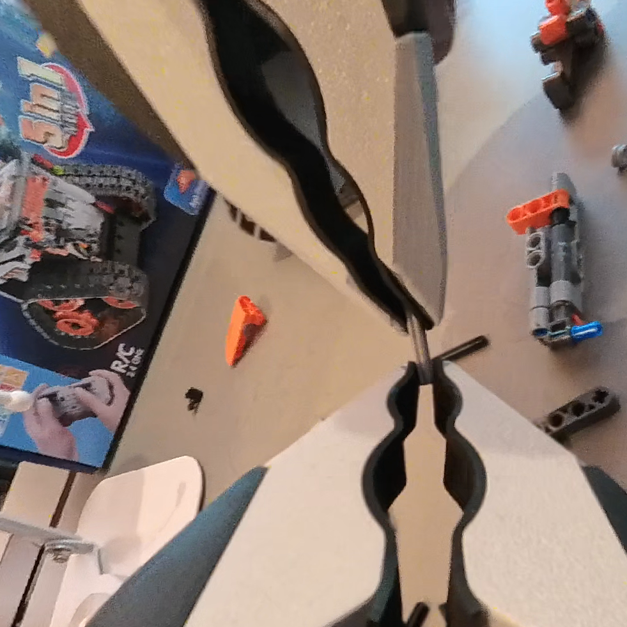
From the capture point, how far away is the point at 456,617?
0.211ft

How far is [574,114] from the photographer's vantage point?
221 mm

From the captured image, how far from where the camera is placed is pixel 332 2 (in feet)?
0.362

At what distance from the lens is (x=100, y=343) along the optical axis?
43.8cm

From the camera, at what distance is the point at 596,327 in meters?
0.151

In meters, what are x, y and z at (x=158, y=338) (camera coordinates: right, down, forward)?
(-0.120, 0.027, 0.462)

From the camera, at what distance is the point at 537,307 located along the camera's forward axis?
17.0 centimetres

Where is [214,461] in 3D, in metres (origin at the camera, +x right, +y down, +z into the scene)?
(-0.057, 0.091, 0.317)

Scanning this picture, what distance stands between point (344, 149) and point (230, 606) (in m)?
0.092

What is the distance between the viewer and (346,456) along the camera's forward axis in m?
0.095

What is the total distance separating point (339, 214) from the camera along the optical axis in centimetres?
13.9

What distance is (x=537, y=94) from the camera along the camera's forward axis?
0.801ft

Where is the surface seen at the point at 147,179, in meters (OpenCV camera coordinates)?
(-0.121, -0.095, 0.472)
